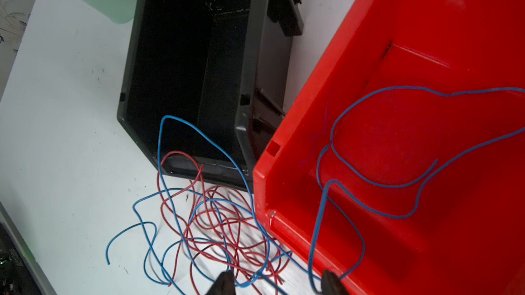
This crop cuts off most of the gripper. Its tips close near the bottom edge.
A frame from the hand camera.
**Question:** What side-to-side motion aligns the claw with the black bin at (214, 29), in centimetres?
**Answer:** Approximately 6.8 centimetres to the left.

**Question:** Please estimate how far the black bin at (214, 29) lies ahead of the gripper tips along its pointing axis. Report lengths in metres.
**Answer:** Roughly 0.207 metres.

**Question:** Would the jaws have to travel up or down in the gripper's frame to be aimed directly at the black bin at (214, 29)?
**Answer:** Move the gripper up.

